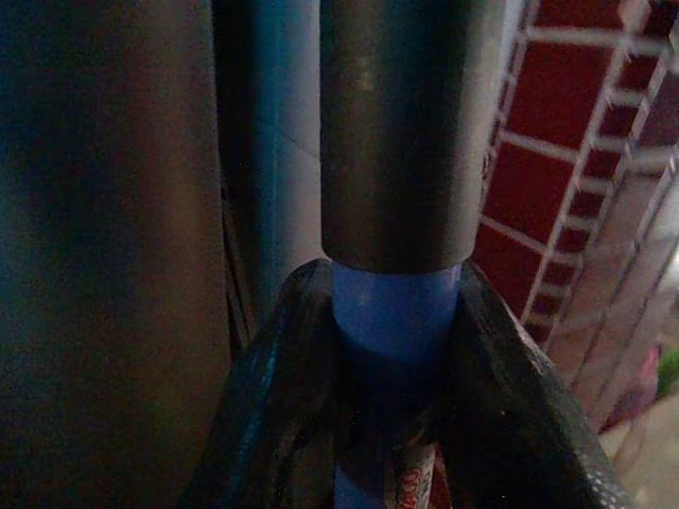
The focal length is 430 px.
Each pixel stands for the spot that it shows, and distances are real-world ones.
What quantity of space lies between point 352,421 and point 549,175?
0.702 feet

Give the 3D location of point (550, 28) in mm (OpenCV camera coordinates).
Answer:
(111, -117, 226)

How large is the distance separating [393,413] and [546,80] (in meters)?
0.23

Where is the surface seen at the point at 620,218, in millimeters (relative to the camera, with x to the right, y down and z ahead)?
(143, -16, 218)

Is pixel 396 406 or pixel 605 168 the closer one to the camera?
pixel 396 406

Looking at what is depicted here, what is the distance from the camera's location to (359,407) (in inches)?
2.85

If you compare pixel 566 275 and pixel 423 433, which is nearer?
pixel 423 433

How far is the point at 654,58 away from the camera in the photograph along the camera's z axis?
0.631 ft

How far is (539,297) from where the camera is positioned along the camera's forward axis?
258mm

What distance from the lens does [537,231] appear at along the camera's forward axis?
252 mm

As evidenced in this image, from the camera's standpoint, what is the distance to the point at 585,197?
0.23 m

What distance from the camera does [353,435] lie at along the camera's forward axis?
76mm

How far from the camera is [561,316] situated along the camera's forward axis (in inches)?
9.89

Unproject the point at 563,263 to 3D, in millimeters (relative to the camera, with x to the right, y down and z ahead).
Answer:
(127, 8, 242)

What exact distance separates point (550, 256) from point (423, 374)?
0.21 m

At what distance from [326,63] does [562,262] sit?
0.742ft

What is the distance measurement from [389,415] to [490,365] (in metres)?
0.02

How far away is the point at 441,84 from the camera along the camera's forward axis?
0.179 ft

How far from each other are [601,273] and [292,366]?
0.23 meters

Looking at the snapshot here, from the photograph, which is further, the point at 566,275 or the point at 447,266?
the point at 566,275

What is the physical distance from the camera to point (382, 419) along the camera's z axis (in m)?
0.07
